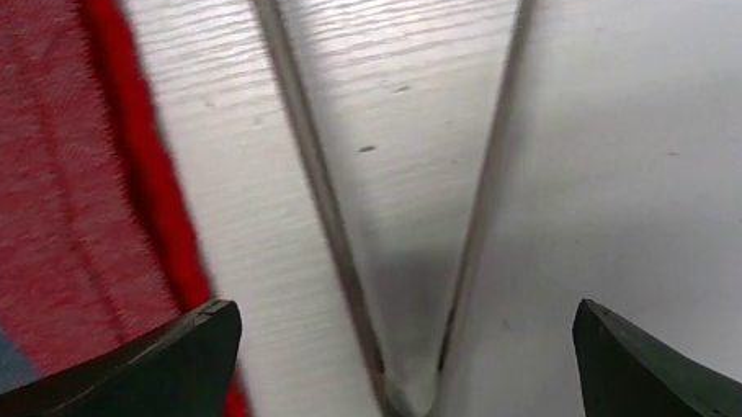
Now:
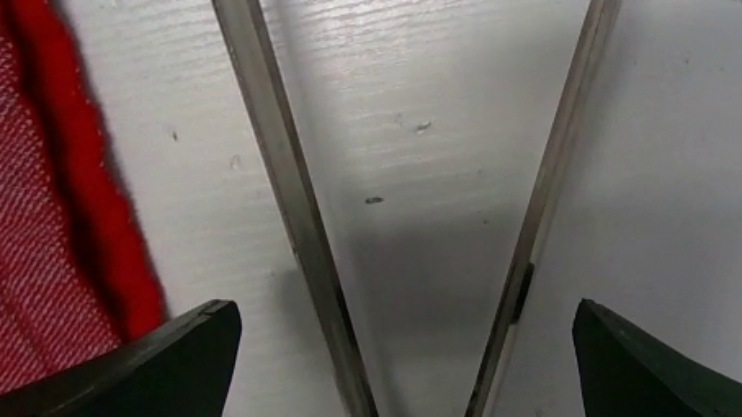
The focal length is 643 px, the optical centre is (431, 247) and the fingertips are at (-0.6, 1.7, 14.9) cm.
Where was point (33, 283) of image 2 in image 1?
[98, 223]
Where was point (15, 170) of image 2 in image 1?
[84, 131]
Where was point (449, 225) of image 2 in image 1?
[425, 167]
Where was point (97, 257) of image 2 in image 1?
[147, 201]
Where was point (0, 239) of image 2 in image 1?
[72, 187]
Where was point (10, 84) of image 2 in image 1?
[84, 62]
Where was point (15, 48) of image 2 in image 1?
[89, 35]
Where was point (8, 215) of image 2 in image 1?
[78, 166]
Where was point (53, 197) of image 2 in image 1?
[114, 152]
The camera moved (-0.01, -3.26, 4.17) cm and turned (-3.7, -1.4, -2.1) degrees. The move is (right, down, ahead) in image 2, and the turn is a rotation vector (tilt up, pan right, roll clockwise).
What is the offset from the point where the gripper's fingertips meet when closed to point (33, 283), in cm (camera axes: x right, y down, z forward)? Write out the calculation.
Match in image 1: (98, 223)
Lens distortion: small
Without the rotation = (98, 223) rotated by (3.7, 1.4, 2.1) degrees = (118, 170)
Parallax in y = 170 - 283 = -113 px
Pixels from centre = 170 - 247 = -77 px
Depth = (focal length * move down - pixels from centre * move ahead) / parallax = (643 * (-3.26) - (-77) * 4.17) / (-113) = (-2096.18 - (-321.09)) / (-113) = -1775.09 / (-113) = 15.7 cm
Right of the camera = (x - centre x) * depth / focal length = (33 - 431) * 15.7 / 643 = -9.7 cm
Down from the camera = (y - centre y) * depth / focal length = (283 - 247) * 15.7 / 643 = 0.9 cm
Offset = (right, down, depth) - fingertips = (-9.7, 0.9, 15.7) - (-0.6, 1.7, 14.9) = (-9.1, -0.8, 0.8) cm
Between the fingers? no
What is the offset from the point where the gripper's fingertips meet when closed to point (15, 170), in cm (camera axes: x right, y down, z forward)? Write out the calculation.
Match in image 1: (84, 131)
Lens distortion: small
Without the rotation = (84, 131) rotated by (3.7, 1.4, 2.1) degrees = (104, 77)
Parallax in y = 77 - 170 = -93 px
Pixels from centre = 77 - 247 = -170 px
Depth = (focal length * move down - pixels from centre * move ahead) / parallax = (643 * (-3.26) - (-170) * 4.17) / (-93) = (-2096.18 - (-708.9)) / (-93) = -1387.28 / (-93) = 14.9 cm
Right of the camera: about -9.8 cm
Down from the camera: about -1.8 cm
Offset = (right, down, depth) - fingertips = (-9.8, -1.8, 14.9) - (-0.6, 1.7, 14.9) = (-9.2, -3.5, 0.0) cm
Between the fingers? no
